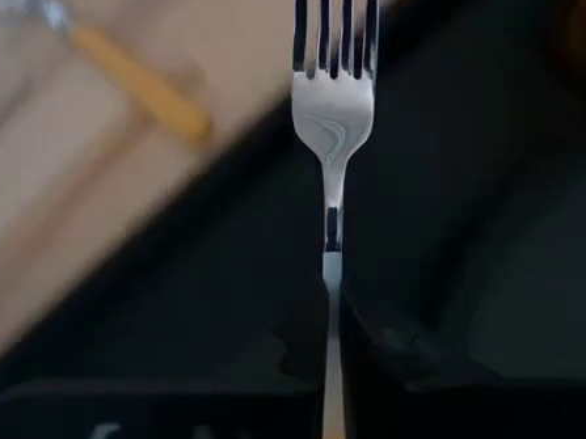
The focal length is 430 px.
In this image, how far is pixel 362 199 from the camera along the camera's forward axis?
0.208 metres

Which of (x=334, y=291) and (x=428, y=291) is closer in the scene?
(x=334, y=291)

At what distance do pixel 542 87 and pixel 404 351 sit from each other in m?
0.183

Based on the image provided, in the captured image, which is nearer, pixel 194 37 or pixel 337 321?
pixel 337 321

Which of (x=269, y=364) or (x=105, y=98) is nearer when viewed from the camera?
(x=269, y=364)

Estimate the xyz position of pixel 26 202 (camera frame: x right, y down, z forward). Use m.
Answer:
(-0.153, -0.010, 0.243)

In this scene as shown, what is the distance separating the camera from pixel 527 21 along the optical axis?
19.6 centimetres

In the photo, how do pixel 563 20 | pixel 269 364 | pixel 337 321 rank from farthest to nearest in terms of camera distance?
pixel 563 20 → pixel 337 321 → pixel 269 364

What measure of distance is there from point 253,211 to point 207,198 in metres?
0.026

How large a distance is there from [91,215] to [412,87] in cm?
18.4

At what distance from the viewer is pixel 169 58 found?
0.752ft

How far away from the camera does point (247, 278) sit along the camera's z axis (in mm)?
216

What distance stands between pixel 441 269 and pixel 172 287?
0.137 m

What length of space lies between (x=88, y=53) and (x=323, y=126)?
0.611 feet

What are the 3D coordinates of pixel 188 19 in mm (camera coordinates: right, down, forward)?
(-56, -107, 227)

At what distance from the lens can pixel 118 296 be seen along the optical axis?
230 mm

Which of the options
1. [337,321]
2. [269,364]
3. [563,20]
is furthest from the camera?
[563,20]

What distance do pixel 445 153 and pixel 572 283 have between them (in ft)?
0.275

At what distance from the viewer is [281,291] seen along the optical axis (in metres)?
0.213

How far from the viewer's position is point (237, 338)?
219 mm

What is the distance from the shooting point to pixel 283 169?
214mm

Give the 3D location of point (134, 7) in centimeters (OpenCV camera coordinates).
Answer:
(-8.6, -11.5, 23.2)

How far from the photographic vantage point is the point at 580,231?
0.633ft
